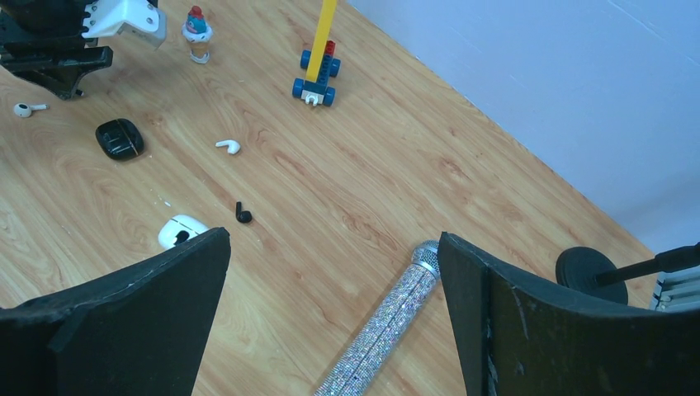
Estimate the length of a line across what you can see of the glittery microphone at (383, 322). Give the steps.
Real size ~ 3.7 cm
Edges: (372, 315), (401, 335)
Size in the image = sqrt((401 - 372)**2 + (335 - 315)**2) = 35 px
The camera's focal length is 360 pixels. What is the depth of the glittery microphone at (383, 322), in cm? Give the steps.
Distance from the camera = focal length * real size / size in the image = 360 * 3.7 / 35 = 38.1 cm
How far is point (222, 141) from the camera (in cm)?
46.7
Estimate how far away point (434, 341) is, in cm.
42.5
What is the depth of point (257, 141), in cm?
48.8
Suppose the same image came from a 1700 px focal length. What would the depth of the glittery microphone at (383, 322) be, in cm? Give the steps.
Distance from the camera = focal length * real size / size in the image = 1700 * 3.7 / 35 = 179.7 cm
